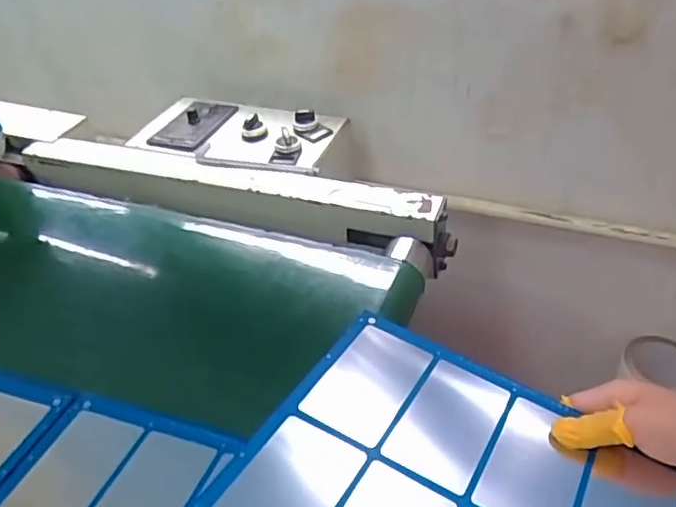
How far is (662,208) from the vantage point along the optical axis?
623mm

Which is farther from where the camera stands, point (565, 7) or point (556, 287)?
point (556, 287)

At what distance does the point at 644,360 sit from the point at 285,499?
47.1 cm

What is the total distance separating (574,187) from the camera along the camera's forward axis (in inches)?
26.06

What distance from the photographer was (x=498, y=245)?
756 millimetres

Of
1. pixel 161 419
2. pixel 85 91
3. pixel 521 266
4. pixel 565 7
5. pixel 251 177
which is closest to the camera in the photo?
pixel 161 419

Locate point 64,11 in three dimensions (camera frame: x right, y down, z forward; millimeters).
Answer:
(-319, -290, 769)

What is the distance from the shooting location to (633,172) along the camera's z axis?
62.1 centimetres

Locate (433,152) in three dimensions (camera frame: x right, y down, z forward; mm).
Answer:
(117, -122, 712)

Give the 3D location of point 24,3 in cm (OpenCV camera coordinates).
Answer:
(-36.4, -29.7, 77.1)

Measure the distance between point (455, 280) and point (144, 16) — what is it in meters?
0.50

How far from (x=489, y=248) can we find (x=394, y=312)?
0.835ft

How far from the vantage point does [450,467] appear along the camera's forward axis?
78.1 centimetres

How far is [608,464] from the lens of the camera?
35.3cm

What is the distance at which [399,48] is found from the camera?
0.65m

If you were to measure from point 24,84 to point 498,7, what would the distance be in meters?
0.64

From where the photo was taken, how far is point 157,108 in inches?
33.96

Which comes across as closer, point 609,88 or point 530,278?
point 609,88

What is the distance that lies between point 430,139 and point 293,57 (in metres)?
0.18

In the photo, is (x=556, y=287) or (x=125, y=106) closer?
(x=556, y=287)

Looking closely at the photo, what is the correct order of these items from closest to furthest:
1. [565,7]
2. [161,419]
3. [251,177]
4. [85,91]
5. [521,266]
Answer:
[161,419] → [565,7] → [251,177] → [521,266] → [85,91]

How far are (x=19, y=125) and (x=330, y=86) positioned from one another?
373mm

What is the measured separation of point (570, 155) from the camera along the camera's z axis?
64.5 centimetres
